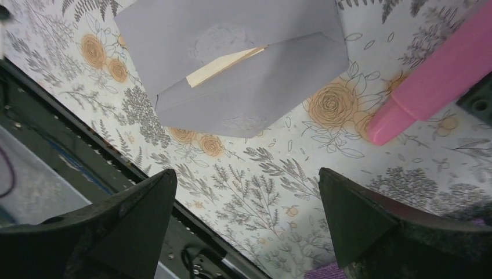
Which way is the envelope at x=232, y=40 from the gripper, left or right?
Left, I think.
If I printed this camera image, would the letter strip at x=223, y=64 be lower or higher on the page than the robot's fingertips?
In the camera image, the letter strip at x=223, y=64 appears higher than the robot's fingertips.
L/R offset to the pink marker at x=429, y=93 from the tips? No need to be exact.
Maybe 12 centimetres right.
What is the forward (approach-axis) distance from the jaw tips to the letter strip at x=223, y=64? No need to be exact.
Around 13 centimetres forward.
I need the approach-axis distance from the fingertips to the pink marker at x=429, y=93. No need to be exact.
5 centimetres from the fingertips.
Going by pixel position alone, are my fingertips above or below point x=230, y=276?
The fingertips appear above point x=230, y=276 in the image.
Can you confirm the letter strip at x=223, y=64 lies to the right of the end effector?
Nope.
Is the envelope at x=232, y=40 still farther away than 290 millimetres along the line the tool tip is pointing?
Nope.
